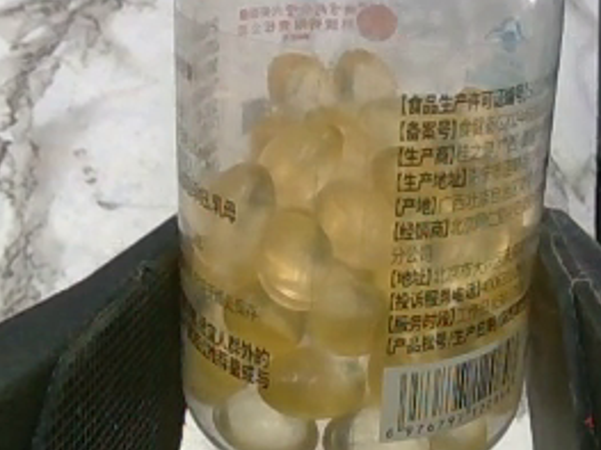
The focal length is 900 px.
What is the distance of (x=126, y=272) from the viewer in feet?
0.384

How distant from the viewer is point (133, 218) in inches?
17.41

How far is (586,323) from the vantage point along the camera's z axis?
9.7cm

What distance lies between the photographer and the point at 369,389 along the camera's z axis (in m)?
0.109

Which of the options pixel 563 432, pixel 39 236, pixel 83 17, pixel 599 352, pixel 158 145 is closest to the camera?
pixel 599 352

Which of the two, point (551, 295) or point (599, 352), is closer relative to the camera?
point (599, 352)

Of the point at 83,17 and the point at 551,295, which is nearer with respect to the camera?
the point at 551,295

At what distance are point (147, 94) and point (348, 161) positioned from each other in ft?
1.356

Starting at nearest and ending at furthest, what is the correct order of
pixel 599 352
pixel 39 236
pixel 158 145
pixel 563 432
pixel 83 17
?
pixel 599 352, pixel 563 432, pixel 39 236, pixel 158 145, pixel 83 17

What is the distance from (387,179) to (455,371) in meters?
0.027

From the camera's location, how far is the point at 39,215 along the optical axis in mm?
432

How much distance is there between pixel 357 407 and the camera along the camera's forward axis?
4.34 inches

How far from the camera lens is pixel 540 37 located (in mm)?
102

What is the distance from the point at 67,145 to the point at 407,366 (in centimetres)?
38.2

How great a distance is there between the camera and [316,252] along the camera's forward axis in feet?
0.340

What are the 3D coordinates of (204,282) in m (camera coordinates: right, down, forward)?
(-0.012, 0.007, 0.114)

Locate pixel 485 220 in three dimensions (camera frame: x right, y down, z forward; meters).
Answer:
(0.022, -0.001, 0.104)

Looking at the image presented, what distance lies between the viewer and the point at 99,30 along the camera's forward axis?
523mm

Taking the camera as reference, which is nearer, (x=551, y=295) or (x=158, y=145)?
(x=551, y=295)

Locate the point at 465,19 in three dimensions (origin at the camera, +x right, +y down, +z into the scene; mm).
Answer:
(18, -22, 94)

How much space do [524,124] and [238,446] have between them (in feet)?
0.178
